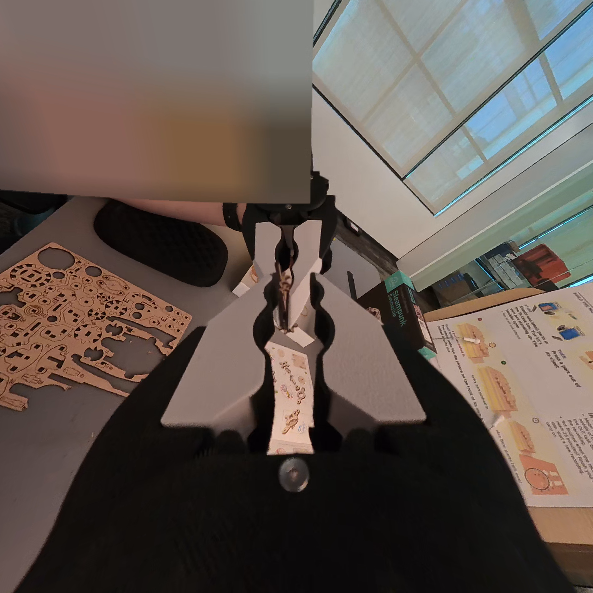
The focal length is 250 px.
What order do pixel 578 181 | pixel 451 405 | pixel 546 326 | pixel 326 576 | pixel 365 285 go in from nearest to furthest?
1. pixel 326 576
2. pixel 451 405
3. pixel 546 326
4. pixel 365 285
5. pixel 578 181

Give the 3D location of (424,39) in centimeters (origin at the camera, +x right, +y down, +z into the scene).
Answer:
(106.6, -213.6, 211.2)

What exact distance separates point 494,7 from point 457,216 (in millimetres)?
1828

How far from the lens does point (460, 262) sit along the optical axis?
10.810ft

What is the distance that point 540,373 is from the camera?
372mm

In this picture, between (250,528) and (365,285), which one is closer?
(250,528)

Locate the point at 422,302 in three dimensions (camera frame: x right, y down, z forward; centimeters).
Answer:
(172.3, 7.6, 347.3)

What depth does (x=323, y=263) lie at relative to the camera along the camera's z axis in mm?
254

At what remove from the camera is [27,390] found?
0.752 feet

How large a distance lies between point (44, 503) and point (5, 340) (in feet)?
0.474

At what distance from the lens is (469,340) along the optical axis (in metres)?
0.443

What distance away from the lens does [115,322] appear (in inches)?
11.76

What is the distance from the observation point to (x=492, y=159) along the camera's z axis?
2.787 m

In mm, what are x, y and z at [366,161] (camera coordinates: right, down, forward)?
(757, -1462, 2755)

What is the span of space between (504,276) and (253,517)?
13.220 ft

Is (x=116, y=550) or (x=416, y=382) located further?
(x=416, y=382)

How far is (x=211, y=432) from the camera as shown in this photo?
2.47 inches

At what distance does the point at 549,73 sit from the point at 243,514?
375.5 cm

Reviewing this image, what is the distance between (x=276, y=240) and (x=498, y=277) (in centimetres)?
380.6

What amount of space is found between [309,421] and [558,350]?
0.387 meters

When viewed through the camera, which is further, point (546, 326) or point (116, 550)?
point (546, 326)

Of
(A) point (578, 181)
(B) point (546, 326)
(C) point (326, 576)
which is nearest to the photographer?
(C) point (326, 576)

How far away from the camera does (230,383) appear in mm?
73
